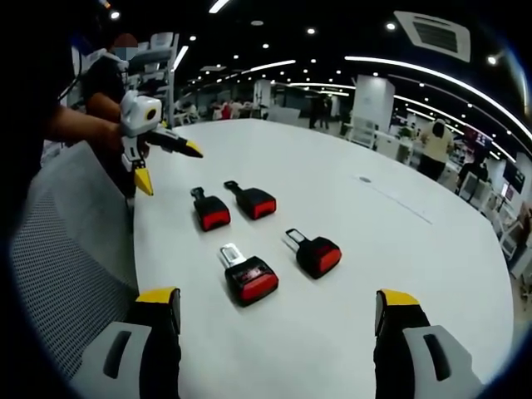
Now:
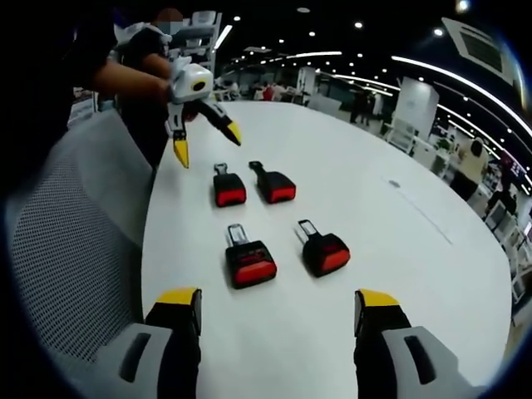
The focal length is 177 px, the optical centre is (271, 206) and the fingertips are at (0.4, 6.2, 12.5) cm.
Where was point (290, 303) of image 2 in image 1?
[298, 308]
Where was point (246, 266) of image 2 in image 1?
[248, 283]
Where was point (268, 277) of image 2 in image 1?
[272, 288]
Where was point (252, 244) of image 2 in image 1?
[249, 261]
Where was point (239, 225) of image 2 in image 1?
[231, 245]
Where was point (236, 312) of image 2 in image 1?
[249, 328]
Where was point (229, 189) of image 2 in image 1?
[211, 212]
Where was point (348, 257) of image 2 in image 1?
[340, 255]
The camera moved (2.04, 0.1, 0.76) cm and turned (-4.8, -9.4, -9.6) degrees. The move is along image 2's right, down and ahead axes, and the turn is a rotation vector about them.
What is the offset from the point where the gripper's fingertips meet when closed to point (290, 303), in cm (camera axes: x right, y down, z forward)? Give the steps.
Same point in image 1: (298, 308)
Lens distortion: noticeable, but triangulation still works here
Without the rotation = (298, 308) rotated by (4.8, 9.4, 9.6) degrees = (310, 297)
Parallax in x = 310 - 290 = 20 px
Pixels from centre = 310 - 271 = 39 px
Depth = (focal length * move right - pixels from centre * move ahead) / parallax = (177 * 2.04 - 39 * 0.76) / 20 = (361.08 - 29.64) / 20 = 331.44 / 20 = 16.6 cm
Right of the camera ≈ 2.0 cm
Down from the camera ≈ 10.3 cm
Offset = (right, down, depth) - fingertips = (2.0, 10.3, 16.6) - (0.4, 6.2, 12.5) = (1.6, 4.1, 4.1) cm
If I closed now, would that point be between the fingertips? no
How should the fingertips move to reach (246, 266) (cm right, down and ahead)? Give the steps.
Same point in image 1: (248, 283)
Lens distortion: small
Without the rotation = (248, 283) rotated by (4.8, 9.4, 9.6) degrees = (267, 263)
Parallax in x = 267 - 246 = 21 px
Pixels from centre = 267 - 271 = -4 px
Depth = (focal length * move right - pixels from centre * move ahead) / parallax = (177 * 2.04 - (-4) * 0.76) / 21 = (361.08 - (-3.04)) / 21 = 364.12 / 21 = 17.3 cm
Right of the camera ≈ -2.6 cm
Down from the camera ≈ 6.2 cm
Offset = (right, down, depth) - fingertips = (-2.6, 6.2, 17.3) - (0.4, 6.2, 12.5) = (-3.0, 0.0, 4.8) cm
If I closed now, would that point be between the fingertips? no
